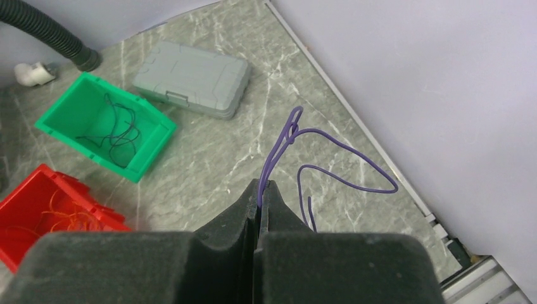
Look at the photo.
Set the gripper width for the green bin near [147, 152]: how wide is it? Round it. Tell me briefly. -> 12 cm
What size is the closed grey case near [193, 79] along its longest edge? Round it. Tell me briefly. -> I'd guess 20 cm.
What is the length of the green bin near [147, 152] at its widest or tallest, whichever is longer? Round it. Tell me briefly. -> It's 19 cm long.
